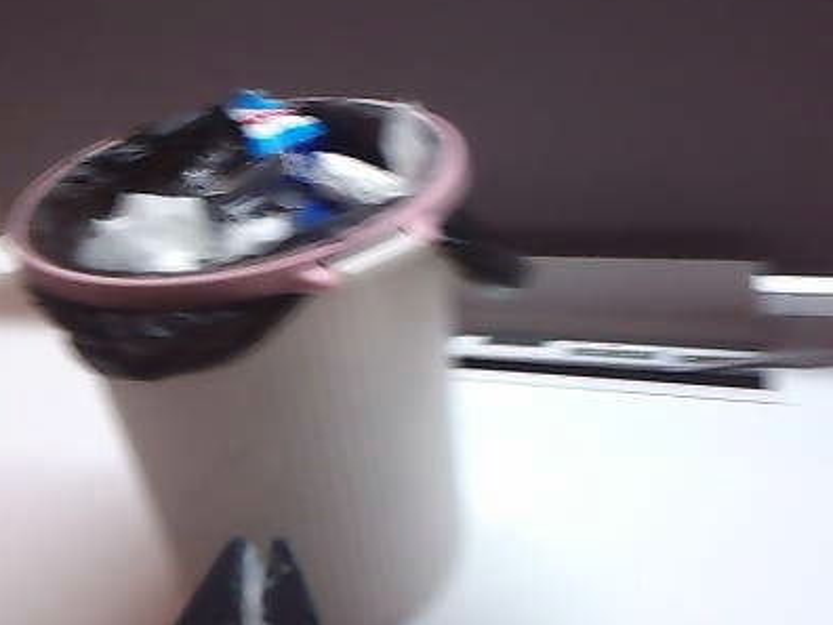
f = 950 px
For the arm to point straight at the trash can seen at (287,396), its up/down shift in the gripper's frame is 25 cm down.
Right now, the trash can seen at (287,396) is 37 cm from the gripper tips.
